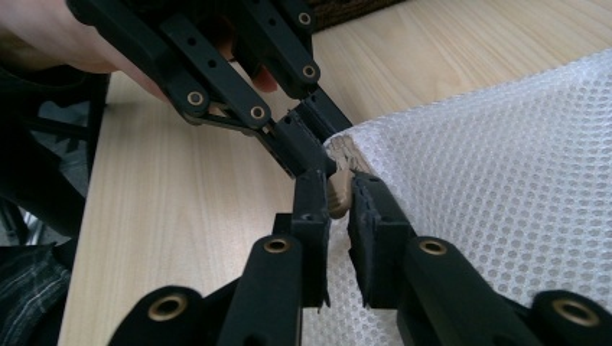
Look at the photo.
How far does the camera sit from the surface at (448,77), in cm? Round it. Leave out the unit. 20
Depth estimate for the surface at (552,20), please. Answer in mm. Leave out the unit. 208
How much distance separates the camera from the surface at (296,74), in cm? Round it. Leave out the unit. 13
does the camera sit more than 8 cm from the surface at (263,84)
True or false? true
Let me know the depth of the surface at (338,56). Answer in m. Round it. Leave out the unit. 0.24
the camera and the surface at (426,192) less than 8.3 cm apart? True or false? false
